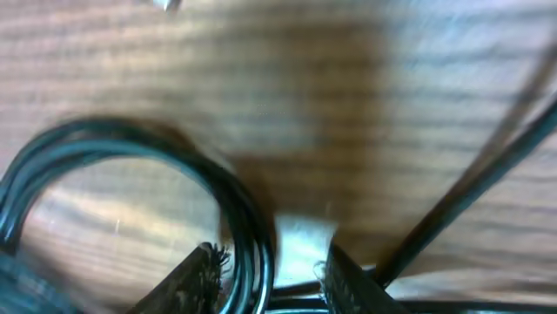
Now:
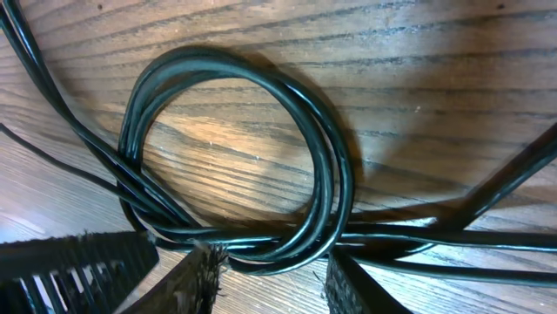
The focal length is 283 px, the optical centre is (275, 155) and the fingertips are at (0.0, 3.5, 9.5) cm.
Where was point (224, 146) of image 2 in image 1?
[133, 231]
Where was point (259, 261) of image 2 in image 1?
out of view
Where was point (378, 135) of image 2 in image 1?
[294, 225]
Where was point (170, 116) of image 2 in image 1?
[63, 193]
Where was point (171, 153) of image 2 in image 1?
[63, 235]
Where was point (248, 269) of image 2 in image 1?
out of view
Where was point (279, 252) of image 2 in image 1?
out of view
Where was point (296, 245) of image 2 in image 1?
out of view
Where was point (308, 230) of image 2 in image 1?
[230, 311]
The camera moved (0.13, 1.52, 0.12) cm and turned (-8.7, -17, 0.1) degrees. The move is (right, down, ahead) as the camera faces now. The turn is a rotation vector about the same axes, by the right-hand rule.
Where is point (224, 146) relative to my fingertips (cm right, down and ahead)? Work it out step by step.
Match in image 1: (133, 231)
Lens distortion: small
With the camera's turn undone = (133, 231) rotated by (8.7, 17, -0.1) degrees = (229, 181)
Parallax in y = 181 - 146 = 35 px
Pixels from centre = 181 - 155 = 26 px
Depth = (focal length × move down - pixels from centre × move ahead) / parallax = (283 × 1.52 - 26 × 0.12) / 35 = (430.16 - 3.12) / 35 = 427.04 / 35 = 12.2 cm
Right of the camera = (x - centre x) × depth / focal length = (224 - 275) × 12.2 / 283 = -2.2 cm
Down from the camera = (y - centre y) × depth / focal length = (146 - 155) × 12.2 / 283 = -0.4 cm
Offset = (right, down, depth) - fingertips = (-2.2, -0.4, 12.2) - (0.0, 3.5, 9.5) = (-2.2, -3.9, 2.7) cm
Between the fingers? no
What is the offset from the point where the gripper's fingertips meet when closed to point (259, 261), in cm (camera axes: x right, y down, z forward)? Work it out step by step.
Match in image 1: out of view, so can't triangulate
Depth by eye ≈ 13.2 cm
Right of the camera = (x - centre x) × depth / focal length = (259 - 275) × 13.2 / 283 = -0.7 cm
Down from the camera = (y - centre y) × depth / focal length = (261 - 155) × 13.2 / 283 = 4.9 cm
Offset = (right, down, depth) - fingertips = (-0.7, 4.9, 13.2) - (0.0, 3.5, 9.5) = (-0.7, 1.4, 3.7) cm
Between the fingers? no
